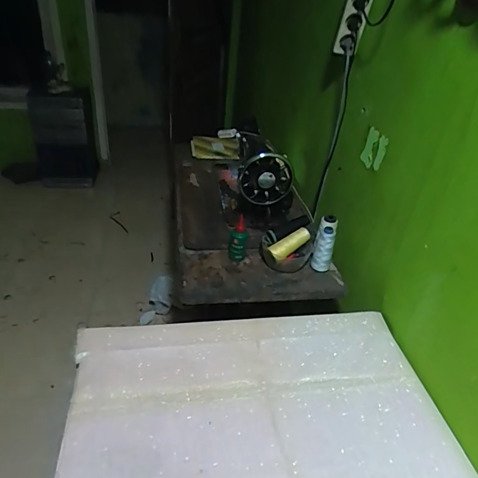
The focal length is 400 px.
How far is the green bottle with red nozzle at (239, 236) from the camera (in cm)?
95.1
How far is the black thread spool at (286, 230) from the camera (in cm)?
96.8
